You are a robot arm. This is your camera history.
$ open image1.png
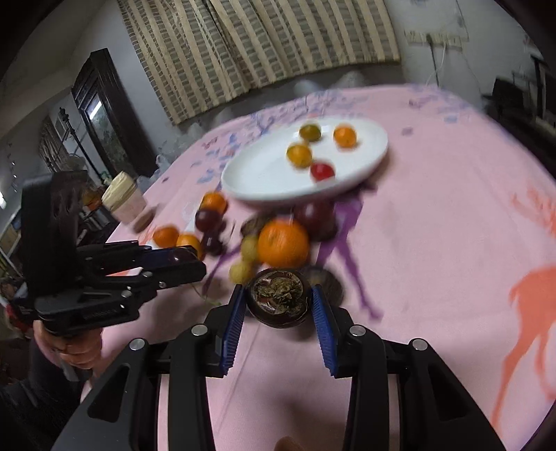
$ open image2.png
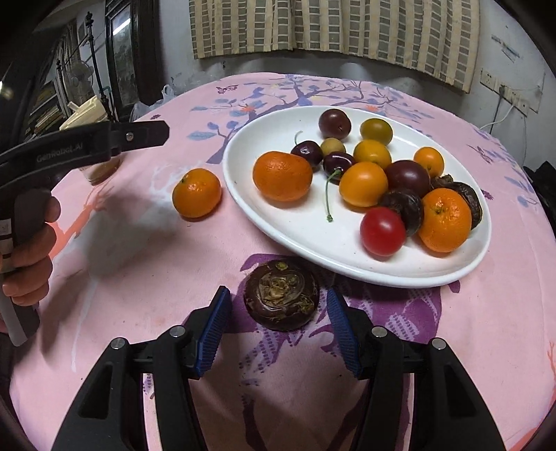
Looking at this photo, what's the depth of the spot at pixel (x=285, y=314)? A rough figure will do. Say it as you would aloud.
Ten centimetres.
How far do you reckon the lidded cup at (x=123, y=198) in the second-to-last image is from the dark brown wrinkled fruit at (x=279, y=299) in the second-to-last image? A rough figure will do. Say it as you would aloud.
Forty centimetres.
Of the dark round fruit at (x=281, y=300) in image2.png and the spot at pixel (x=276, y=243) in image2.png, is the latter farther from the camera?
Yes.
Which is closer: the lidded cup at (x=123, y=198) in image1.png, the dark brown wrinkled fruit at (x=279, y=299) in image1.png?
The dark brown wrinkled fruit.
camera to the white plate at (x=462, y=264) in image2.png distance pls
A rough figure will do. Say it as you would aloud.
Ten centimetres.
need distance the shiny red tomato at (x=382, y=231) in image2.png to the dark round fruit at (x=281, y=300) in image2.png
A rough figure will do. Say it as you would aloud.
Seven centimetres.
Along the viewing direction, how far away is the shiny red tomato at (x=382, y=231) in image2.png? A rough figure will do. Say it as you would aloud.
Twelve centimetres.
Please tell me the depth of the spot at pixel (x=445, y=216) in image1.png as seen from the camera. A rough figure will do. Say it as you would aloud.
Sixteen centimetres.
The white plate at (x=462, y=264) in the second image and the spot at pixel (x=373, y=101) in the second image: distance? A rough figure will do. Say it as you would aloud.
Forty centimetres.
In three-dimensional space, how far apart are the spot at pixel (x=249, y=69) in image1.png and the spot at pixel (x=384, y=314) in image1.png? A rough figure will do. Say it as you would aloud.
One hundred ten centimetres.
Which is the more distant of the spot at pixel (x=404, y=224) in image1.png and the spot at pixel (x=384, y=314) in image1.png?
The spot at pixel (x=404, y=224) in image1.png.
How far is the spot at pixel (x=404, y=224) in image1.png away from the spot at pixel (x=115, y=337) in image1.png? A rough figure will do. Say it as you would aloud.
Thirty-seven centimetres.
